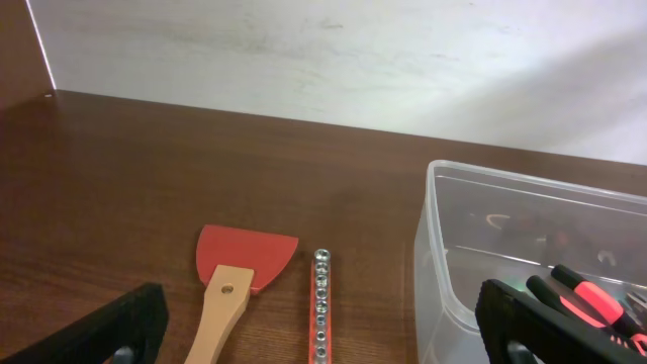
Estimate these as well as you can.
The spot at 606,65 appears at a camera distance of 0.533 m.
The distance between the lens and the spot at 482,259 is 0.359 m.
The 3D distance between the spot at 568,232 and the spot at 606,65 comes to 0.375 m.
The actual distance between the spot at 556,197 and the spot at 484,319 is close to 0.296 m.
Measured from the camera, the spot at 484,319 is 0.092 m away.
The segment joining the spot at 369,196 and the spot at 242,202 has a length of 0.165 m.
